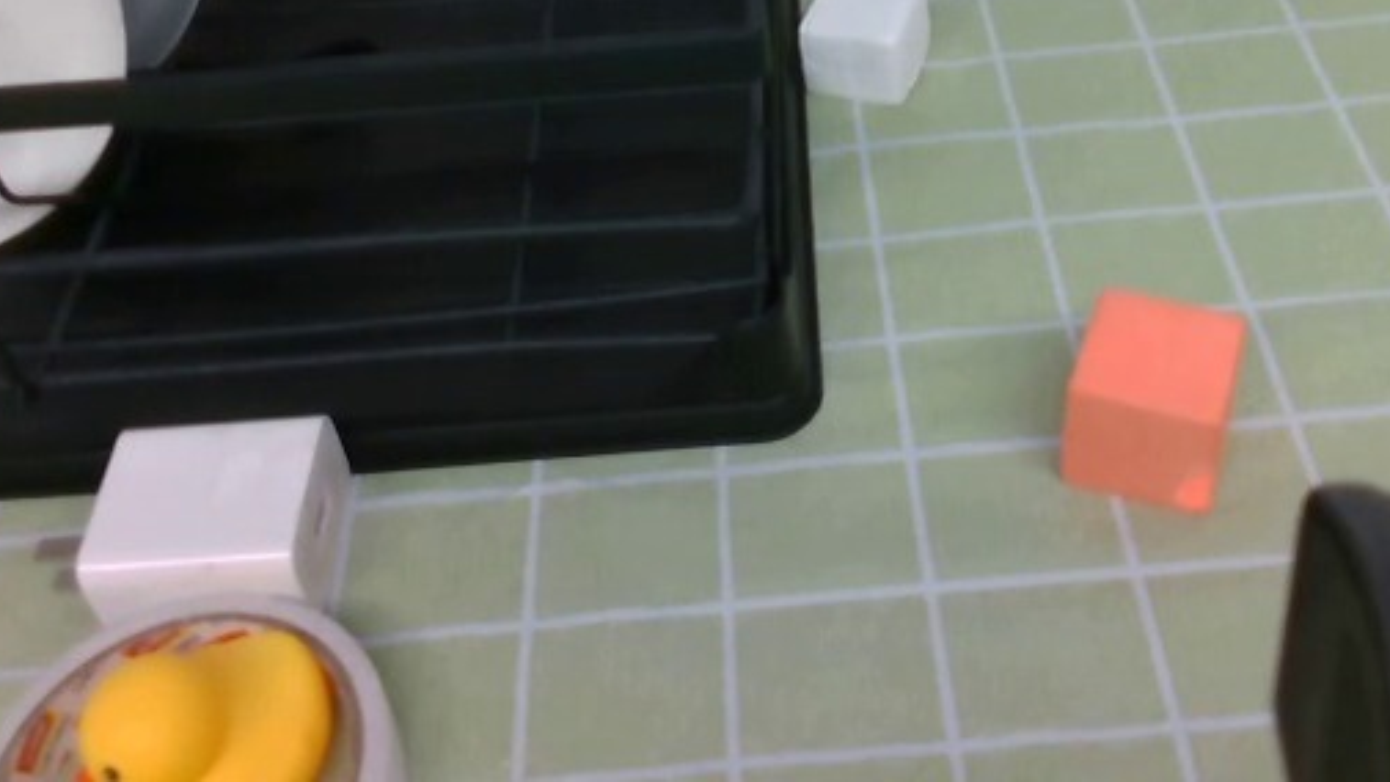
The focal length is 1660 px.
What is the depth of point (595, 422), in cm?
45.5
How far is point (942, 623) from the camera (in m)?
0.423
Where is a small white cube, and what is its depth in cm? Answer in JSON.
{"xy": [865, 26], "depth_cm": 57.4}
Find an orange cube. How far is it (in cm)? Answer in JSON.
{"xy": [1157, 367], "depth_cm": 42.9}
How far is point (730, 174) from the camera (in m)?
0.536
